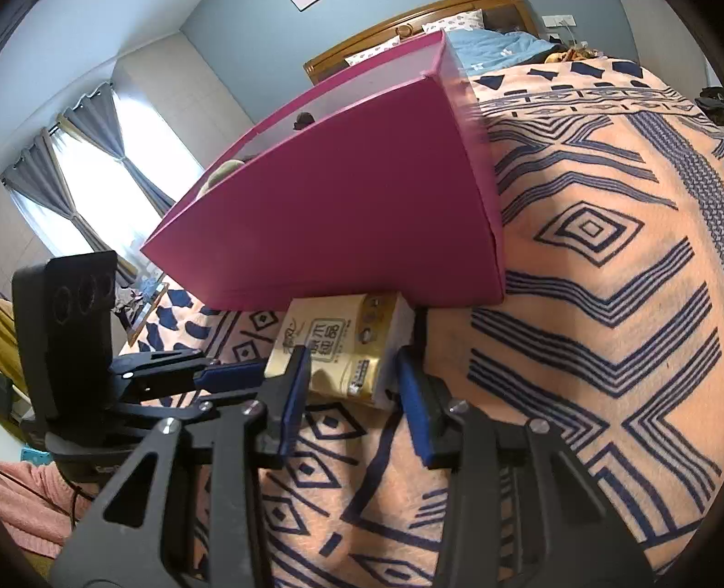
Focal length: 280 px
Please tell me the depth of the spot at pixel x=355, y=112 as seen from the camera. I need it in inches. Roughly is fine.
3 inches

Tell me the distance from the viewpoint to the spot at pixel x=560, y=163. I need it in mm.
150 millimeters

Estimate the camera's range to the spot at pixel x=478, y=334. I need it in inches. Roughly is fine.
5 inches

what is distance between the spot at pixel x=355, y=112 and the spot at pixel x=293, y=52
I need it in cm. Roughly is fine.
261 centimeters

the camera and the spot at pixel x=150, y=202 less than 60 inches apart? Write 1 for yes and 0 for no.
0

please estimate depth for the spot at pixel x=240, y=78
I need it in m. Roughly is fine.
1.98 meters

